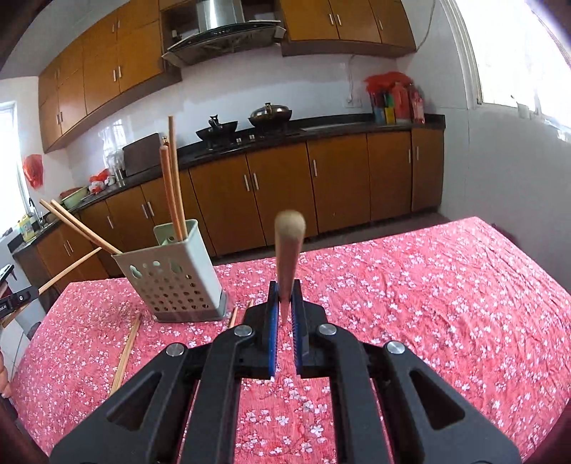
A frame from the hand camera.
A string stretched from pixel <168, 253> to pixel <201, 82> would measure 187 centimetres.
As the crow flies, pixel <376, 193> to pixel <197, 190> is 125 centimetres.
From the viewpoint of this photo, pixel <201, 82> is 146 centimetres away.
Looking through the camera, pixel <426, 166> is about 142 centimetres away.
The estimated distance from pixel <329, 177> to pixel <289, 133> is 41 centimetres.
In this image, the depth of pixel <376, 193> is roughly 150 centimetres.
